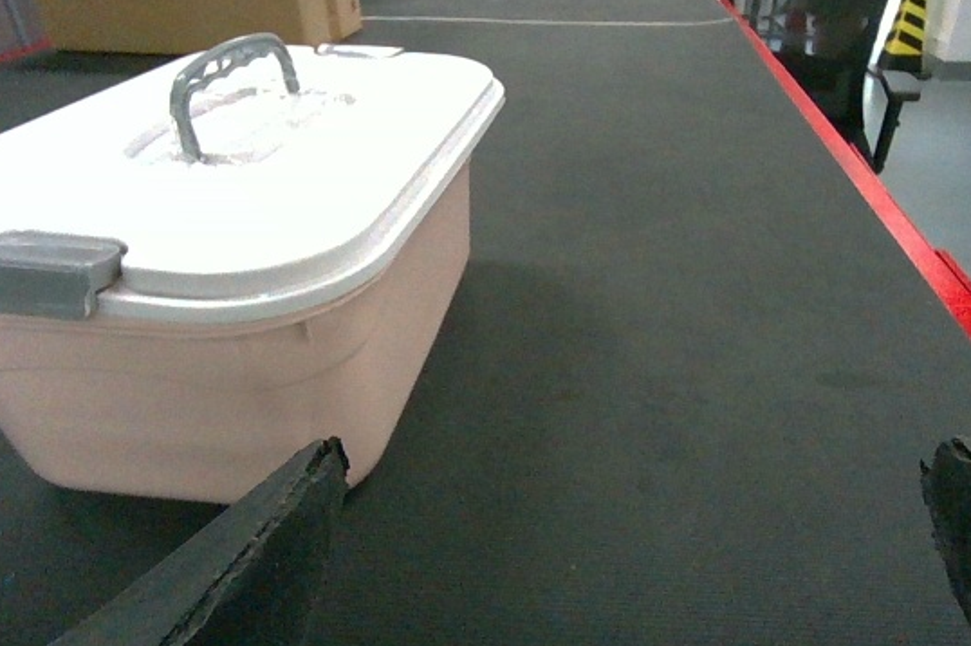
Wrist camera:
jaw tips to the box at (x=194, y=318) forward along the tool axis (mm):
144
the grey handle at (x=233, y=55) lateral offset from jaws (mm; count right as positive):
-192
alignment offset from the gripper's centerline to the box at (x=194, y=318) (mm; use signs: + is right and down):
(-146, 67)
